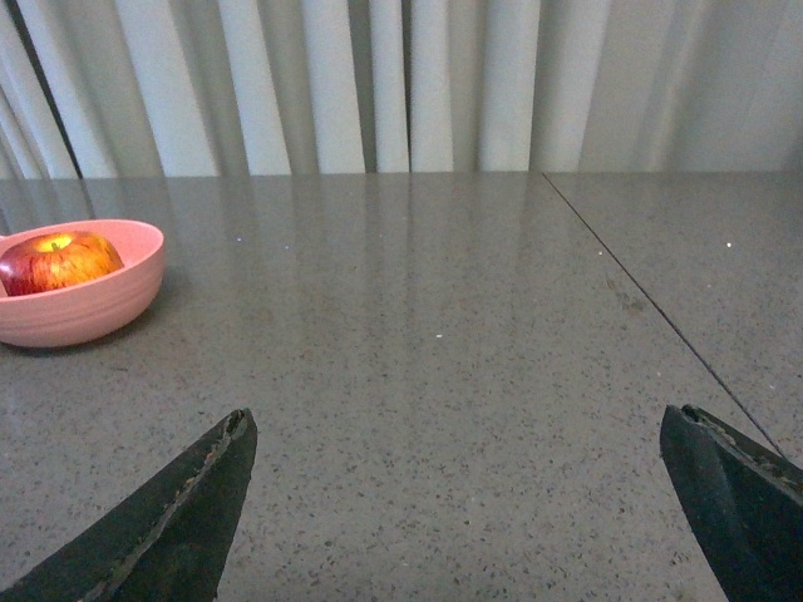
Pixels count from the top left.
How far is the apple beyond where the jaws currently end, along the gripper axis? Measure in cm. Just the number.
21.5
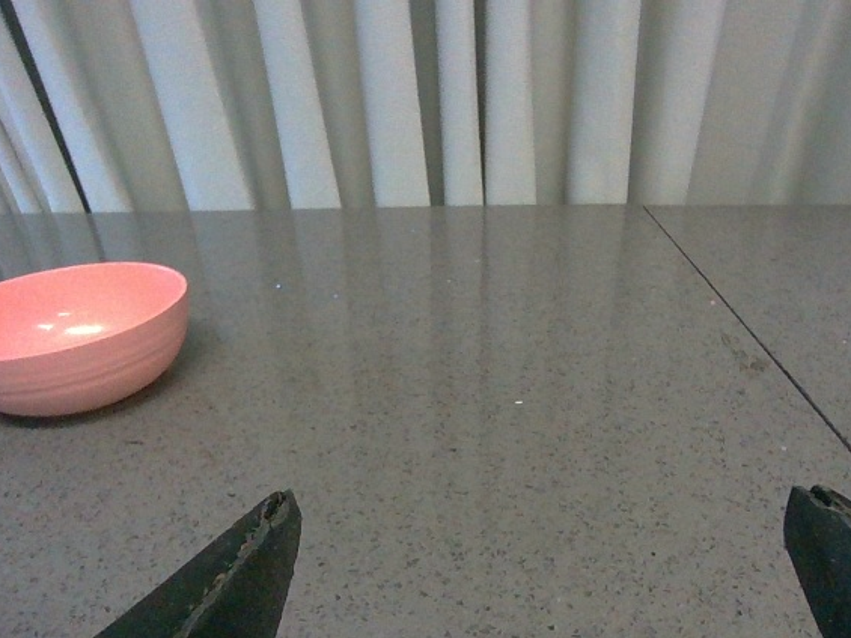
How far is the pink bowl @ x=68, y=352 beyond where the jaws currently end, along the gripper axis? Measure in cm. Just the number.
17.8
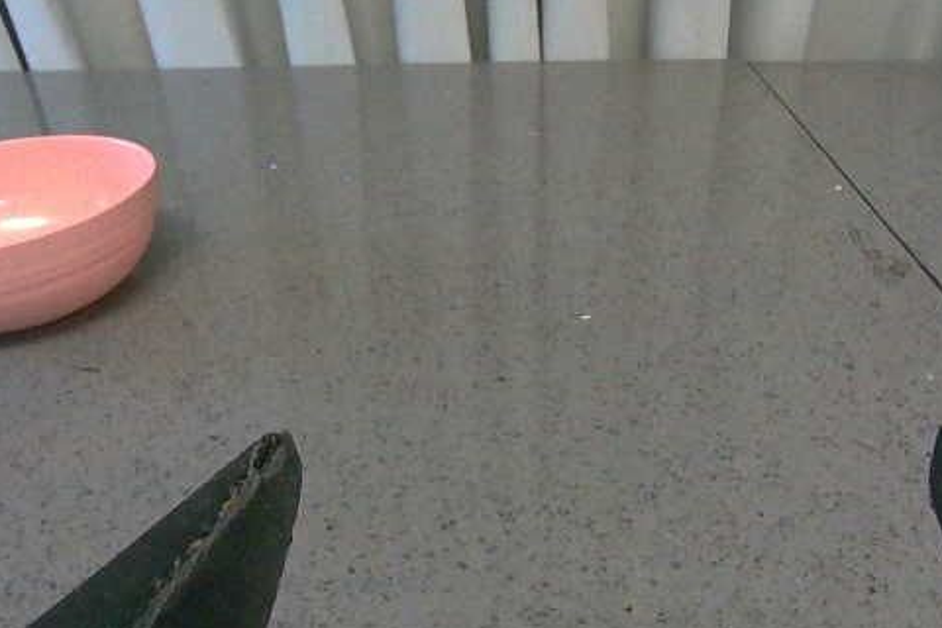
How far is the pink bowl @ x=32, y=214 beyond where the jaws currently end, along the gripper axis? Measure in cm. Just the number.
28.4
